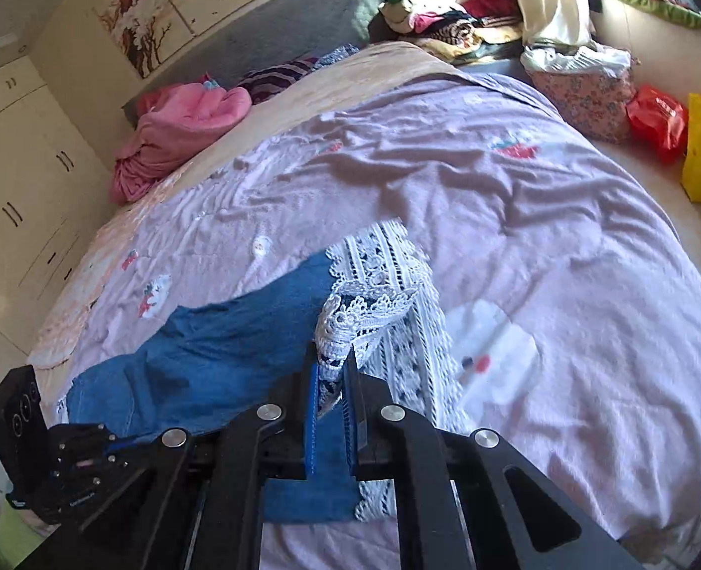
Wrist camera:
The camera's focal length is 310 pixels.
Check: the grey headboard @ 258,44 nearer than 300 cm to camera?
[a] No
[b] Yes
[b] Yes
Quick check: how far is the pink garment @ 178,134 from the grey headboard @ 258,44?
[a] 101.0 cm
[b] 212.4 cm
[a] 101.0 cm
Tell me how far into the scene the spot at 320,138 sits, measured from the camera.
[a] 266.6 cm
[b] 576.0 cm
[c] 123.4 cm
[d] 57.1 cm
[d] 57.1 cm
What depth would a depth sensor at the camera report for the spot at 219,132?
[a] 40.0 cm
[b] 23.4 cm
[c] 68.5 cm
[d] 117.1 cm
[d] 117.1 cm
What's the camera's distance to the pink garment @ 178,134?
[a] 156.5 cm
[b] 75.4 cm
[c] 108.6 cm
[c] 108.6 cm
How far back from the spot at 157,330 is the spot at 304,140 along the optical axis?
[a] 12.1 cm
[b] 24.8 cm
[c] 2.9 cm
[d] 5.9 cm
[b] 24.8 cm
How far into the scene is the spot at 124,60, counting from the camera?
[a] 146.0 cm
[b] 212.5 cm
[a] 146.0 cm
